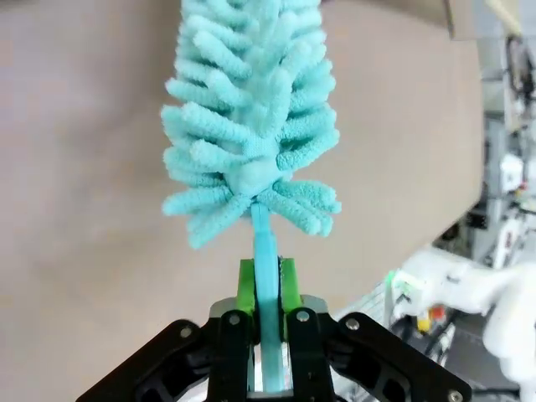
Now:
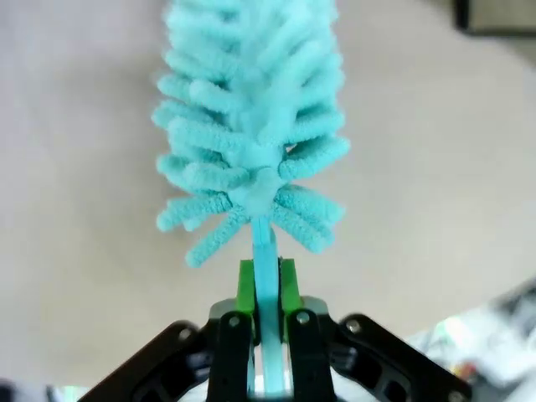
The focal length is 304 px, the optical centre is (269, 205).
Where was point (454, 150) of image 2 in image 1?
[336, 106]
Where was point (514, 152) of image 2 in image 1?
[401, 92]
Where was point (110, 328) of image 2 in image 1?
[85, 361]
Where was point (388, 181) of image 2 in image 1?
hidden
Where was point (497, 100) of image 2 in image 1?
[367, 50]
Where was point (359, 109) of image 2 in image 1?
hidden
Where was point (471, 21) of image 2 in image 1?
out of view
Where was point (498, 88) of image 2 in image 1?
[365, 40]
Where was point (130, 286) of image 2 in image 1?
[87, 314]
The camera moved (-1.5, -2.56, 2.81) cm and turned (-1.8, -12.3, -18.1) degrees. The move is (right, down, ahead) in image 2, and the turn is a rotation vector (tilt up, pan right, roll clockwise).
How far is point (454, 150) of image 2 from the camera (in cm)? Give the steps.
Match in image 1: (336, 106)
Lens distortion: too large to triangulate
Depth ≈ 27.3 cm
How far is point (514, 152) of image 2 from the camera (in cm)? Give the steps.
Match in image 1: (401, 92)
Lens distortion: too large to triangulate
Depth ≈ 31.0 cm
